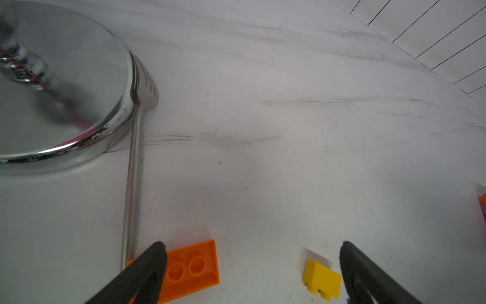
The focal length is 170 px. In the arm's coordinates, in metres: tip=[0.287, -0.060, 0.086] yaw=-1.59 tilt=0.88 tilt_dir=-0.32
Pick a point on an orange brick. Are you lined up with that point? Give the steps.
Orange brick: at (191, 268)
Going straight down, the gripper lands at: (224, 237)
Gap right in the image ≈ -0.028 m
Gap up in the image ≈ -0.020 m
Image right, in the arm's axes = (cos(yaw), sin(yaw)) = (cos(-1.59), sin(-1.59)) = (-0.019, -1.000)
Image up, in the arm's axes = (-sin(yaw), cos(yaw)) = (1.000, -0.019)
Move = gap right * image right + gap up * image up = -0.028 * (-0.019, -1.000) + (-0.020) * (1.000, -0.019) = (-0.019, 0.028) m
New position = tip + move = (0.287, -0.060) + (-0.019, 0.028) = (0.268, -0.032) m
Length of the move = sqrt((-0.019)^2 + 0.028^2) = 0.034 m
Lined up (within 0.02 m)? 0.034 >= 0.02, so no
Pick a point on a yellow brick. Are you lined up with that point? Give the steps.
Yellow brick: at (322, 280)
Going straight down, the gripper lands at: (224, 237)
Gap right in the image ≈ 0.091 m
Gap up in the image ≈ -0.035 m
Image right, in the arm's axes = (cos(yaw), sin(yaw)) = (cos(-1.59), sin(-1.59)) = (-0.019, -1.000)
Image up, in the arm's axes = (-sin(yaw), cos(yaw)) = (1.000, -0.019)
Move = gap right * image right + gap up * image up = 0.091 * (-0.019, -1.000) + (-0.035) * (1.000, -0.019) = (-0.037, -0.090) m
New position = tip + move = (0.287, -0.060) + (-0.037, -0.090) = (0.250, -0.150) m
Length of the move = sqrt((-0.037)^2 + (-0.090)^2) = 0.097 m
Lined up (within 0.02 m)? 0.097 >= 0.02, so no
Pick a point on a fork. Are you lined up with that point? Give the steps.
Fork: at (134, 184)
Going straight down, the gripper lands at: (224, 237)
Gap right in the image ≈ -0.083 m
Gap up in the image ≈ 0.042 m
Image right, in the arm's axes = (cos(yaw), sin(yaw)) = (cos(-1.59), sin(-1.59)) = (-0.019, -1.000)
Image up, in the arm's axes = (-sin(yaw), cos(yaw)) = (1.000, -0.019)
Move = gap right * image right + gap up * image up = -0.083 * (-0.019, -1.000) + 0.042 * (1.000, -0.019) = (0.044, 0.082) m
New position = tip + move = (0.287, -0.060) + (0.044, 0.082) = (0.331, 0.022) m
Length of the move = sqrt(0.044^2 + 0.082^2) = 0.093 m
Lined up (within 0.02 m)? 0.093 >= 0.02, so no
